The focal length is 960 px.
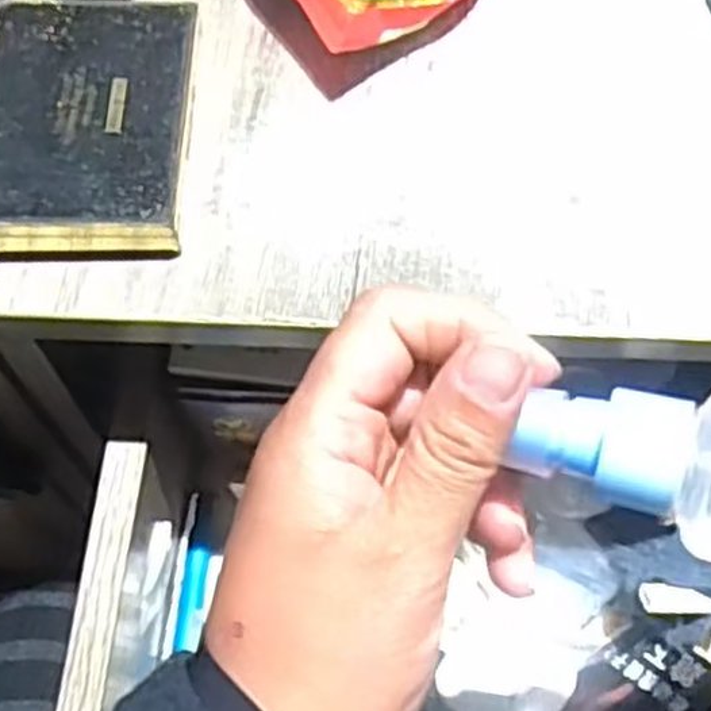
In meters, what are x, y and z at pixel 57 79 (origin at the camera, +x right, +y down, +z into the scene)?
(-0.103, -0.095, 0.332)

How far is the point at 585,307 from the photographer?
30.5 cm

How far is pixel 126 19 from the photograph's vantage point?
34.6 centimetres

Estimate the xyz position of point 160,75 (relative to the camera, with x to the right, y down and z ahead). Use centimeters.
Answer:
(-6.7, -9.7, 33.2)

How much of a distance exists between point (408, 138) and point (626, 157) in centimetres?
7.8

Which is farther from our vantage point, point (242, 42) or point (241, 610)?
point (242, 42)

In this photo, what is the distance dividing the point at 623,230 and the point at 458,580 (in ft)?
0.634

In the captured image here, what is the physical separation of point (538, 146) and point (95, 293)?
0.162 m

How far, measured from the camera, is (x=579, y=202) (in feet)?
1.069

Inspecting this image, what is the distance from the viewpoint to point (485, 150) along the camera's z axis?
33.8 centimetres

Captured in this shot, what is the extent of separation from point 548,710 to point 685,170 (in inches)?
8.60

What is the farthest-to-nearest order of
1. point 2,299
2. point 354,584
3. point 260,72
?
point 260,72
point 2,299
point 354,584

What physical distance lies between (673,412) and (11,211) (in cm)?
21.1

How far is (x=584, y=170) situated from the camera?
332mm

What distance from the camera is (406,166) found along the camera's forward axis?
1.096 ft

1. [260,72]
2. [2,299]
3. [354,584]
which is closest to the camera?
[354,584]

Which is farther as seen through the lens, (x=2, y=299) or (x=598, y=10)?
(x=598, y=10)

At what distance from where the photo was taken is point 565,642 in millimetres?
422

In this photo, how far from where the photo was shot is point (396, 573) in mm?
210

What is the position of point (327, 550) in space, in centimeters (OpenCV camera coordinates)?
(-0.6, 4.3, 21.3)

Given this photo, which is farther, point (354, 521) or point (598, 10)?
point (598, 10)

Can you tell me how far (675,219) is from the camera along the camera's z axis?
1.055 feet

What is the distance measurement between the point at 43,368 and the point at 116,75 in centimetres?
10.7
